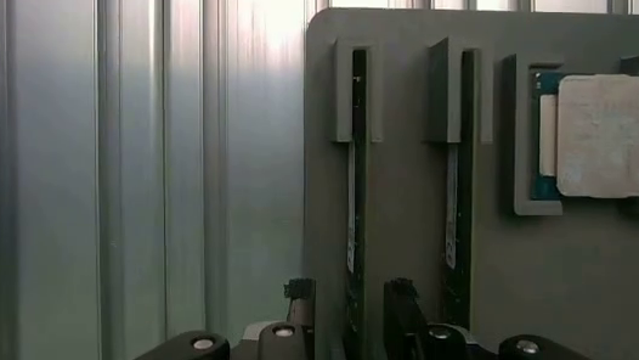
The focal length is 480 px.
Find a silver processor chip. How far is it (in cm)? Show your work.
Pixel: (608, 135)
Edge pixels: (614, 74), (614, 197)
Span in the image = 197 − 74 = 123 px
Physical span ≈ 4.3 cm
Depth = focal length × physical span / span in the image = 480 × 4.3 / 123 = 16.8 cm
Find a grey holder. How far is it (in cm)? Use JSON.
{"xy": [408, 44], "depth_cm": 17.9}
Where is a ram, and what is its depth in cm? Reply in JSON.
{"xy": [355, 201], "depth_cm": 16.6}
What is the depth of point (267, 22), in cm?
18.4
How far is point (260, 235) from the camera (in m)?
0.183
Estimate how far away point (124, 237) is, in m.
0.183
